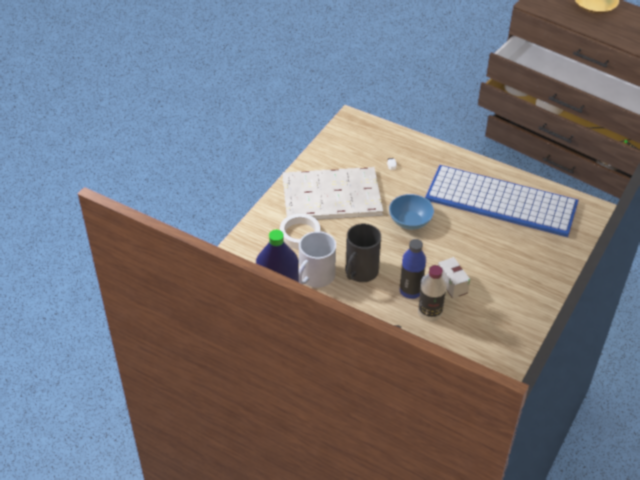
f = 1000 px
What's the depth of the bottle at (412, 270) in this frame? In meters, please. Just the number.
2.20
Determine whether point (554, 169) is positioned farther from the camera than the book at (332, 193). Yes or no?
yes
How far is the bottle at (412, 270) from the book at (332, 193)? In meters, please. Just the number.
0.38
I'd like the distance from the camera to the mug at (317, 267). In meters, please. Just the number.
2.24
Quick check: how far is the mug at (317, 267) from point (304, 213)? In meters, please. Just the number.
0.23
